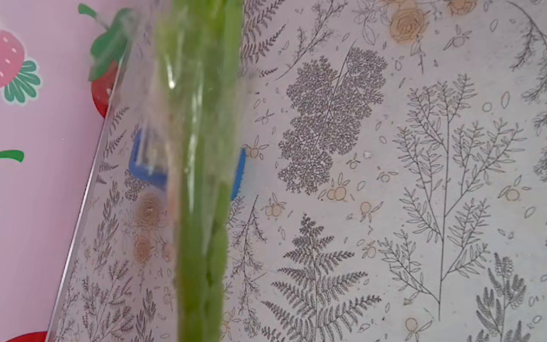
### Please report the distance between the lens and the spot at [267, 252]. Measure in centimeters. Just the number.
39.6

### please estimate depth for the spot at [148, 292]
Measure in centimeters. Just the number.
45.5

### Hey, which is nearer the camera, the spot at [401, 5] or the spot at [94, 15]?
spot at [401, 5]

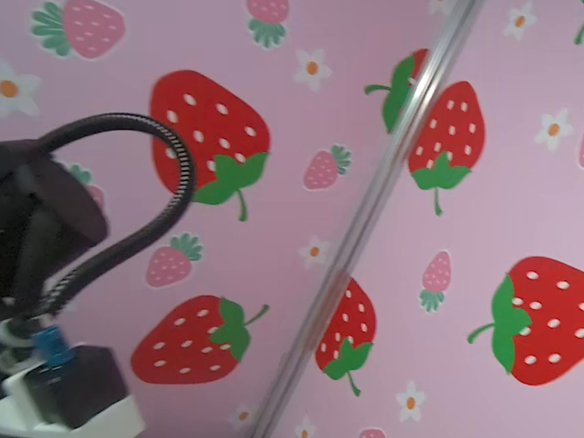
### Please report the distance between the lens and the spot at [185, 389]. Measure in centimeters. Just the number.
97.4

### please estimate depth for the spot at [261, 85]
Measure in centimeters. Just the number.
84.4

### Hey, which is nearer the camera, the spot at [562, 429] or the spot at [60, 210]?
spot at [60, 210]

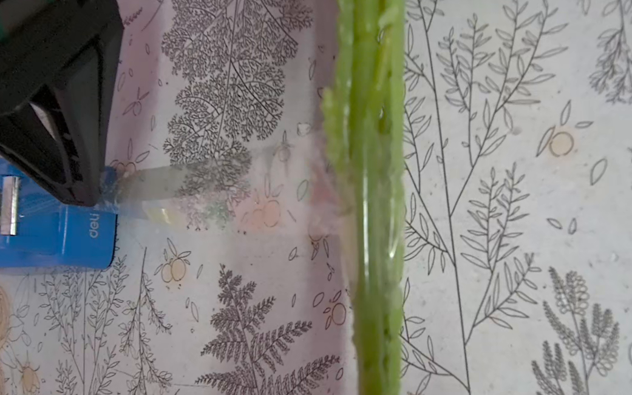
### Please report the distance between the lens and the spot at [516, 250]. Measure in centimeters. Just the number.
12.4

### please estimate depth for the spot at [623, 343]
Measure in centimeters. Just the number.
10.4

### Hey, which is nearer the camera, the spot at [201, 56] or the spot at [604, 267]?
spot at [604, 267]

